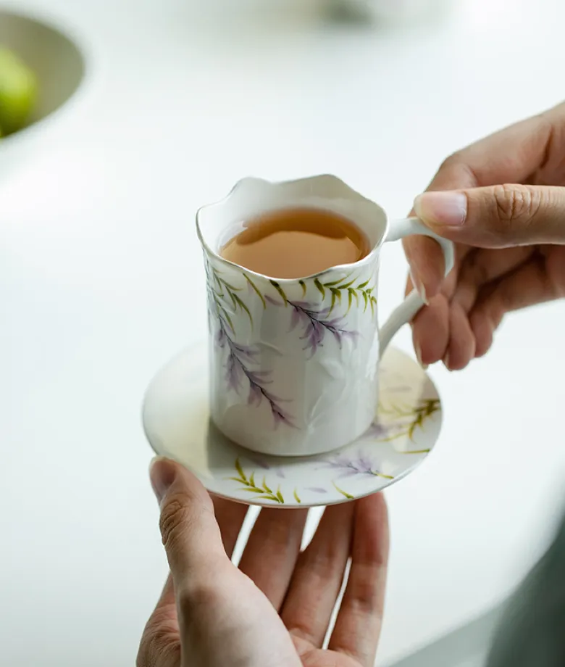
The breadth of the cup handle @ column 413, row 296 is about 2.9 centimeters.
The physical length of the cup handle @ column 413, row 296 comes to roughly 5.7 centimeters.
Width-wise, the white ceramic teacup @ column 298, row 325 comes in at 7.4 centimeters.
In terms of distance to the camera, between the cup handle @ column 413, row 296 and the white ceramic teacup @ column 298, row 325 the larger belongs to the cup handle.
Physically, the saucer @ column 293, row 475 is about 11.5 centimeters in length.
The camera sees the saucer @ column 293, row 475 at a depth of 49.3 centimeters.
